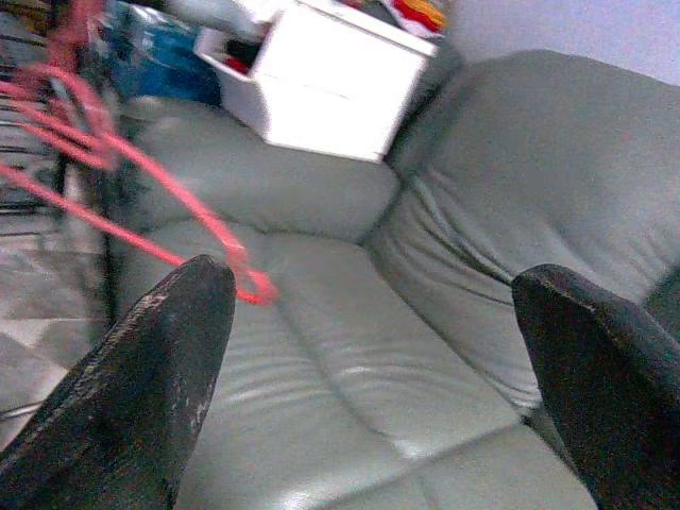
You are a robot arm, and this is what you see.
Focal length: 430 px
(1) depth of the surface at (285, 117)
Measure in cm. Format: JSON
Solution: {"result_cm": 91.5}
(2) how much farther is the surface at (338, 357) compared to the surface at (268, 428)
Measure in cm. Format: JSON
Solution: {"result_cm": 15.0}
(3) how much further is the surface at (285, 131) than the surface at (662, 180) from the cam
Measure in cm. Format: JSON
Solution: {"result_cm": 25.5}
